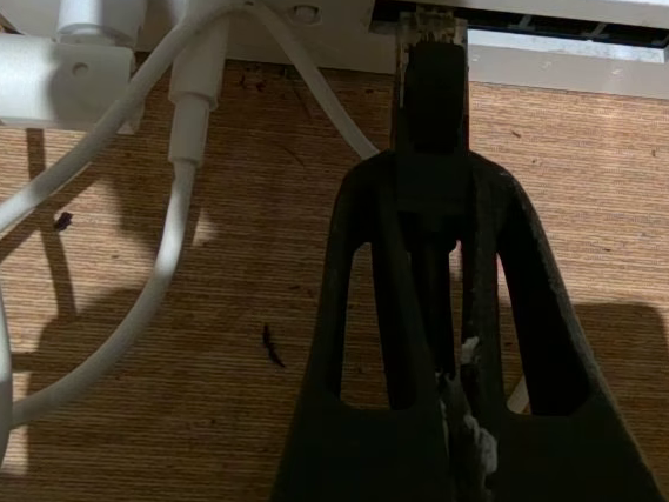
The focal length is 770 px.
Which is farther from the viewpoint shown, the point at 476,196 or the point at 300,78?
the point at 300,78

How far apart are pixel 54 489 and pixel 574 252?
3.82 inches

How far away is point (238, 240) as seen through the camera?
13.4cm

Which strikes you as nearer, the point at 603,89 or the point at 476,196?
the point at 476,196

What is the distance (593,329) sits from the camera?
136 mm

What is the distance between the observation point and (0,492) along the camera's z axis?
4.80 inches

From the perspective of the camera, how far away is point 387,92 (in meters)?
0.144

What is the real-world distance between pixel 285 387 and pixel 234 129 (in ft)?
0.154

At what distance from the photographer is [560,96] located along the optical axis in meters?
0.146

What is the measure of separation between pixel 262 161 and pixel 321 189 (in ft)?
0.039

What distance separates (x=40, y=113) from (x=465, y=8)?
6.9 cm

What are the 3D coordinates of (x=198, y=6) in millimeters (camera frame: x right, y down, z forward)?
(-21, -38, 117)

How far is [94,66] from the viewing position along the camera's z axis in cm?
11.3

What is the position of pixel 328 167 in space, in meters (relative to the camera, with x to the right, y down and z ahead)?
(-0.001, -0.015, 0.139)

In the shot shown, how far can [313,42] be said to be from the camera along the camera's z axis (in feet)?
0.438

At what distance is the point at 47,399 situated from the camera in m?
0.106
